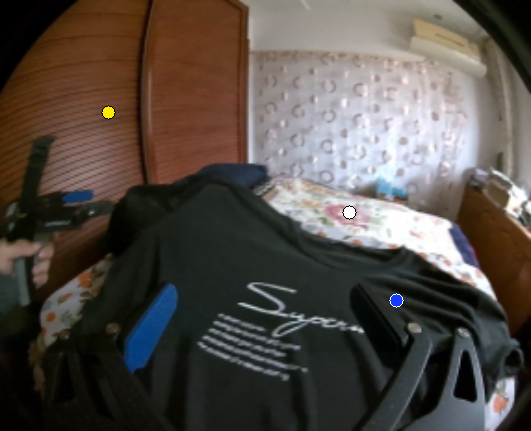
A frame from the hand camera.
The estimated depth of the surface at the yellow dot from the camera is 51cm.
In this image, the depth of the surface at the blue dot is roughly 23cm.
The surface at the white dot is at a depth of 111cm.
